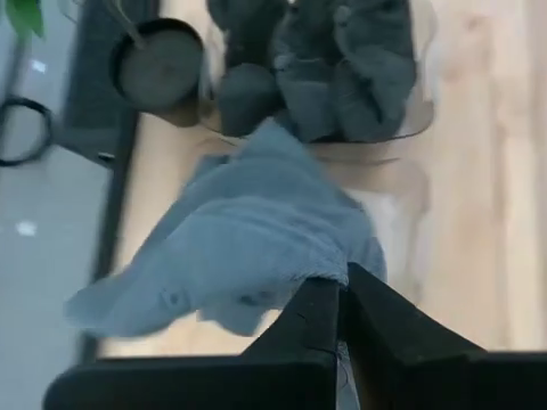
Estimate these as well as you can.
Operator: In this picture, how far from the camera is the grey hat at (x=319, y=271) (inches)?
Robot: That's 3.7 inches.
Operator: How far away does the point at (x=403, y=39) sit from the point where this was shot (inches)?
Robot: Close to 14.1 inches.
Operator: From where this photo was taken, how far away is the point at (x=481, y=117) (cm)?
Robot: The depth is 46.4 centimeters.
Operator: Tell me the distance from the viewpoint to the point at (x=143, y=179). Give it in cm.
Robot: I'd estimate 52.4 centimeters.
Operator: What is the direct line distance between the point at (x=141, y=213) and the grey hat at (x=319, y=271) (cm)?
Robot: Approximately 46.0 centimeters.
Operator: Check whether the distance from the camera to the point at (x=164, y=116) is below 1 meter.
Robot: Yes.
